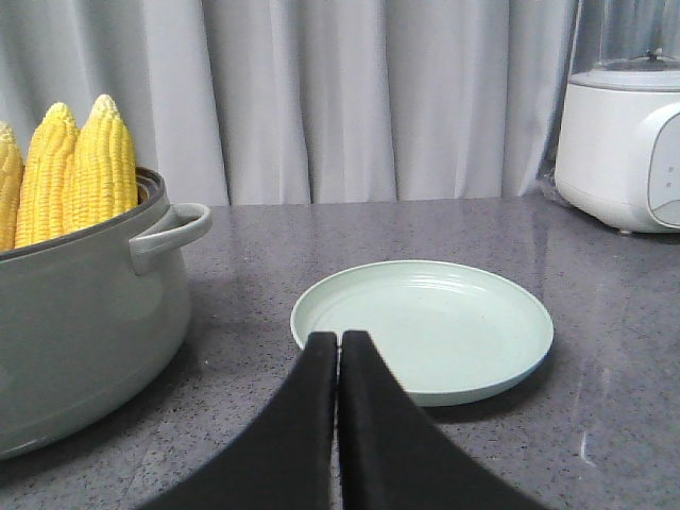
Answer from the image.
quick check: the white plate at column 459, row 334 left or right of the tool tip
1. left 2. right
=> 2
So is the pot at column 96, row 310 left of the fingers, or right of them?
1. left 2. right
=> 1
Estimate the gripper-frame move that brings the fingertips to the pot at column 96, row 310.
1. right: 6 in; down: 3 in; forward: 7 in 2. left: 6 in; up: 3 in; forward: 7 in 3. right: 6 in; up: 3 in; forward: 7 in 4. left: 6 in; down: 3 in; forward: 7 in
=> 4
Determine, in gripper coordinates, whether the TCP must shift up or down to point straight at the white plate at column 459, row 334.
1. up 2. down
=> 2
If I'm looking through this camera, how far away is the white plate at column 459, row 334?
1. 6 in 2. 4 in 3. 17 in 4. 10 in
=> 3
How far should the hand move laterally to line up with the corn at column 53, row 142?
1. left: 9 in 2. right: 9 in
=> 1
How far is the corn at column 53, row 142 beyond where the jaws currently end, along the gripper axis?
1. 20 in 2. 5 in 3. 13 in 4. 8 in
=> 3
